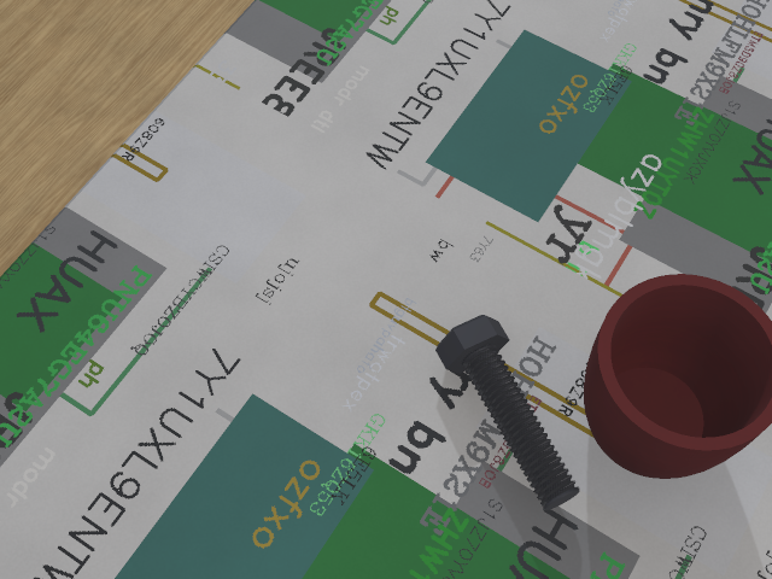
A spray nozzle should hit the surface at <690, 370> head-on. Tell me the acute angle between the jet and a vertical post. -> 73°
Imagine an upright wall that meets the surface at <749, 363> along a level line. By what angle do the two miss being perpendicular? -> 87°
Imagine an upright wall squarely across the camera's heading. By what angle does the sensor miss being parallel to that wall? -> 64°
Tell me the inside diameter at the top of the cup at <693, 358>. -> 4.2 centimeters
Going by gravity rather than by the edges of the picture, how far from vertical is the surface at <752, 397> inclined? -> 3°
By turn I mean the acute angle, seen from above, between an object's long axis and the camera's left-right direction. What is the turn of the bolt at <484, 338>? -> 64°
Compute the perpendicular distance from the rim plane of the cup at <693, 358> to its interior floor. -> 4.4 centimeters
